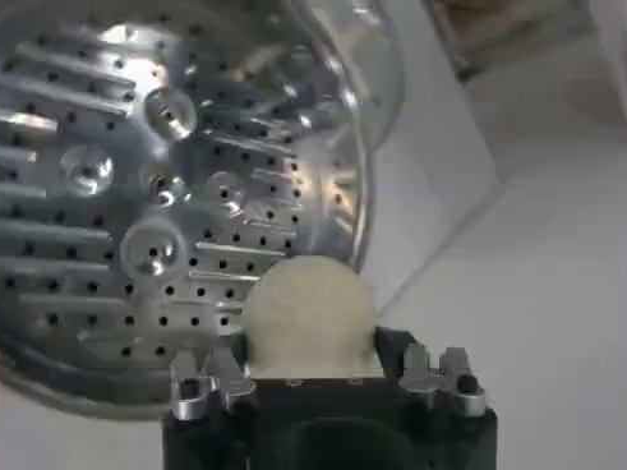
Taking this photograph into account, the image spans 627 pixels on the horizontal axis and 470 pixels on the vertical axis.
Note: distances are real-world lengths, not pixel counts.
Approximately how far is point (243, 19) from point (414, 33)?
428 mm

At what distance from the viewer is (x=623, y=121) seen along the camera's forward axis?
722mm

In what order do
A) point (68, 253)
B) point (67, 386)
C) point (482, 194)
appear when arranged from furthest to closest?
point (482, 194), point (68, 253), point (67, 386)

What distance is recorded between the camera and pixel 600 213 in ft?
1.79

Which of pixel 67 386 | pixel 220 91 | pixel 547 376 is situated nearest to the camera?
pixel 67 386

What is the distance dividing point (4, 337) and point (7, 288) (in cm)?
3.2

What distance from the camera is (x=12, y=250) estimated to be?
25.9cm

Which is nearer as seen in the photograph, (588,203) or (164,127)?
(164,127)

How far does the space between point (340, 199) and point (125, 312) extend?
0.610 ft

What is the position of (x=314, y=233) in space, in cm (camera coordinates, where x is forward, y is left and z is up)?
(36.3, -0.1, 0.2)

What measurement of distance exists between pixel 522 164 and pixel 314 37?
63.0 cm

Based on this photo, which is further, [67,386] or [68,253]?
[68,253]

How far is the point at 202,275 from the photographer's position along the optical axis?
1.077 ft

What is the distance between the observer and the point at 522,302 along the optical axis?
0.48m

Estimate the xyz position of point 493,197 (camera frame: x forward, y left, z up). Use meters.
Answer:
(0.750, -0.317, 0.066)

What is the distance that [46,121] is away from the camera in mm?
271

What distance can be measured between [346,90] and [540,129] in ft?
2.35

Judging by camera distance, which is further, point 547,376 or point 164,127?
point 547,376

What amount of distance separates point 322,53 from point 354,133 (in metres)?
0.06

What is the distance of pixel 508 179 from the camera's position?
776 millimetres

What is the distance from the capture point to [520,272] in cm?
52.7

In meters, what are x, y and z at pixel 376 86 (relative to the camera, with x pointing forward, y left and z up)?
(0.619, -0.091, 0.218)

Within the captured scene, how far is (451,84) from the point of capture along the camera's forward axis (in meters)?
0.71
